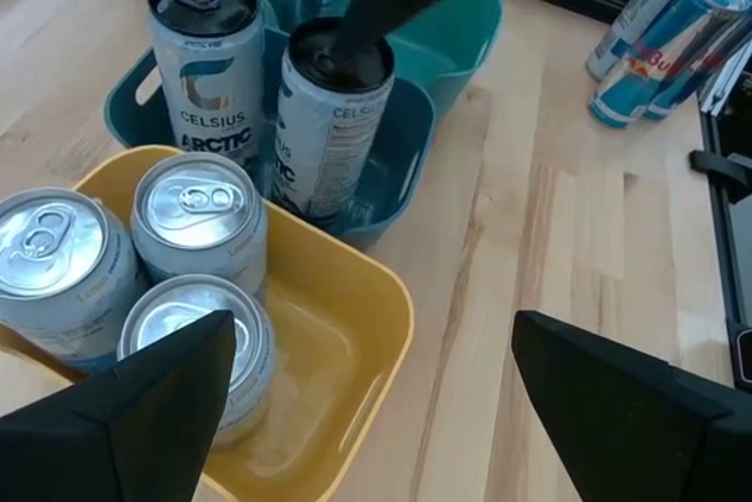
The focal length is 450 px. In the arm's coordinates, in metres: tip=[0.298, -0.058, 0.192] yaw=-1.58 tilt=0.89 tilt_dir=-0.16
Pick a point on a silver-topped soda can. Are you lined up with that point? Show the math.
Silver-topped soda can: pixel (59, 280)
Spot straight below the gripper: (300, 445)
Gap right in the picture ≈ -0.112 m
Gap up in the picture ≈ 0.046 m
Picture right, in the arm's axes = (cos(yaw), sin(yaw)) = (cos(-1.58), sin(-1.58)) = (-0.009, -1.000)
Picture up, in the arm's axes = (-sin(yaw), cos(yaw)) = (1.000, -0.009)
Move = gap right · picture right + gap up · picture up = -0.112 · (-0.009, -1.000) + 0.046 · (1.000, -0.009) = (0.047, 0.112) m
Target = tip + move = (0.298, -0.058) + (0.047, 0.112) = (0.345, 0.054) m
Length of the move = √(0.047² + 0.112²) = 0.121 m
Lined up (within 0.02 m)? 0.121 ≥ 0.02, so no
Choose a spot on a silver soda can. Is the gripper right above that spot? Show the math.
Silver soda can: pixel (206, 32)
Spot straight below the gripper: (300, 445)
Gap right in the picture ≈ -0.068 m
Gap up in the picture ≈ 0.166 m
Picture right, in the arm's axes = (cos(yaw), sin(yaw)) = (cos(-1.58), sin(-1.58)) = (-0.009, -1.000)
Picture up, in the arm's axes = (-sin(yaw), cos(yaw)) = (1.000, -0.009)
Move = gap right · picture right + gap up · picture up = -0.068 · (-0.009, -1.000) + 0.166 · (1.000, -0.009) = (0.167, 0.067) m
Target = tip + move = (0.298, -0.058) + (0.167, 0.067) = (0.465, 0.009) m
Length of the move = √(0.167² + 0.067²) = 0.180 m
Lined up (within 0.02 m)? 0.180 ≥ 0.02, so no
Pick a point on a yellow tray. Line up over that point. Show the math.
Yellow tray: pixel (340, 307)
Spot straight below the gripper: (300, 445)
Gap right in the picture ≈ 0.021 m
Gap up in the picture ≈ 0.083 m
Picture right, in the arm's axes = (cos(yaw), sin(yaw)) = (cos(-1.58), sin(-1.58)) = (-0.009, -1.000)
Picture up, in the arm's axes = (-sin(yaw), cos(yaw)) = (1.000, -0.009)
Move = gap right · picture right + gap up · picture up = 0.021 · (-0.009, -1.000) + 0.083 · (1.000, -0.009) = (0.083, -0.022) m
Target = tip + move = (0.298, -0.058) + (0.083, -0.022) = (0.381, -0.080) m
Length of the move = √(0.083² + (-0.022)²) = 0.086 m
Lined up before moving (within 0.02 m)? 0.086 ≥ 0.02, so no
